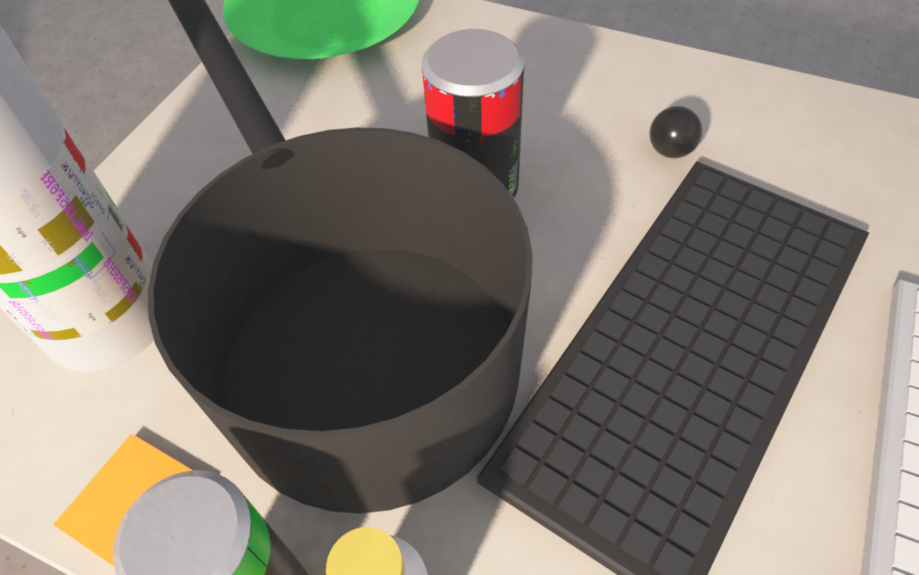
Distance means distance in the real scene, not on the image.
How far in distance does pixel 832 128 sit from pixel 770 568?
1.204ft

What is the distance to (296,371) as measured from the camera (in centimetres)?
46.3

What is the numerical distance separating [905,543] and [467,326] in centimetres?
27.4

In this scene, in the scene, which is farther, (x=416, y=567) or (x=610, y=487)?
(x=610, y=487)

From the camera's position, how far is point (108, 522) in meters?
0.408

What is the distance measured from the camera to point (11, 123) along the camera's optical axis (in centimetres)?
33.7

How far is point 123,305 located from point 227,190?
10.4 cm

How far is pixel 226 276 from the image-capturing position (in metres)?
0.451

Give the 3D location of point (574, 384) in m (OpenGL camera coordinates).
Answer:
(0.070, -0.059, -0.437)

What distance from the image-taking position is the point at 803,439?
429 millimetres

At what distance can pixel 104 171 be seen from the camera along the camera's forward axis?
582 mm

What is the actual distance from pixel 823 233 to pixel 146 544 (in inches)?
18.05

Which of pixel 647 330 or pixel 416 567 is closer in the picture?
pixel 416 567

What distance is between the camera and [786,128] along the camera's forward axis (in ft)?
1.911

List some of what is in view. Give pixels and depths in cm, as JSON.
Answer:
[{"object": "keyboard", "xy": [678, 379], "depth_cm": 43.6}, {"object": "ball", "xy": [675, 132], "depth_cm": 53.7}]

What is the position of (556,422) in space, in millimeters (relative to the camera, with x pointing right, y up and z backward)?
(57, -80, -423)

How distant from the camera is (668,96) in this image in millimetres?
610
